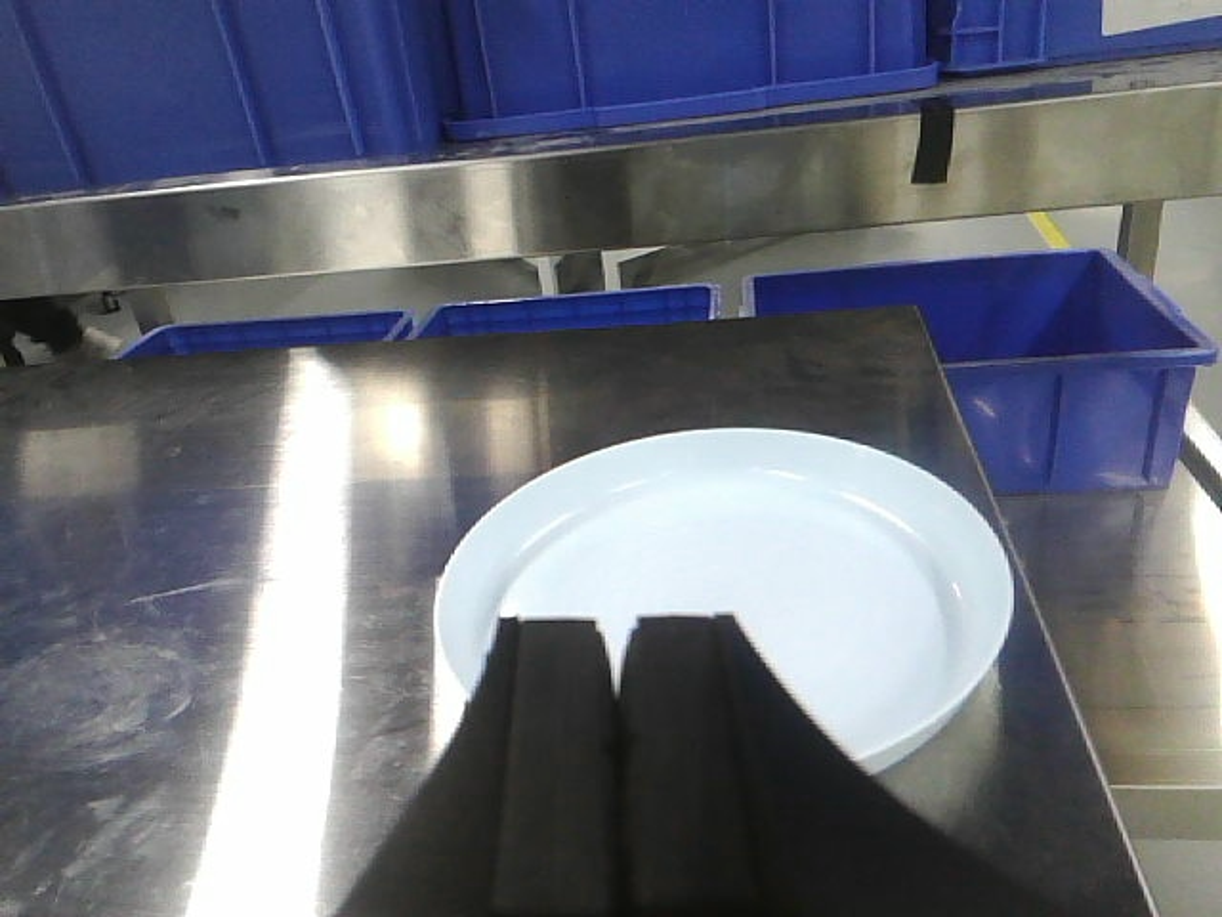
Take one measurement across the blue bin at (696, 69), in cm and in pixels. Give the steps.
Real size ≈ 33.8 cm
Edge pixels: (457, 69), (934, 69)
Size in pixels = 934 − 457 = 477 px
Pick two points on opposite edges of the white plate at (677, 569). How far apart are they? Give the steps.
Real size ≈ 18.3 cm
Edge pixels: (472, 529), (1006, 634)
Size in pixels = √((1006 − 472)² + (634 − 529)²) = 544 px
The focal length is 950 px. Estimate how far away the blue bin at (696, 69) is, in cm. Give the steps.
Distance = focal length × real size / size in pixels = 950 × 33.8 / 477 = 67.3 cm
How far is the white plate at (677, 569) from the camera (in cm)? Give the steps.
Distance = focal length × real size / size in pixels = 950 × 18.3 / 544 = 32.0 cm
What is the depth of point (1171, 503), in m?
1.038
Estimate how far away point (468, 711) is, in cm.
9.7
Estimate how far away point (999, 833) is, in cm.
23.7
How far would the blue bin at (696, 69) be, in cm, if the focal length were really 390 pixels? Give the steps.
Distance = focal length × real size / size in pixels = 390 × 33.8 / 477 = 27.6 cm
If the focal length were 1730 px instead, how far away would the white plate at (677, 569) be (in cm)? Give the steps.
Distance = focal length × real size / size in pixels = 1730 × 18.3 / 544 = 58.2 cm
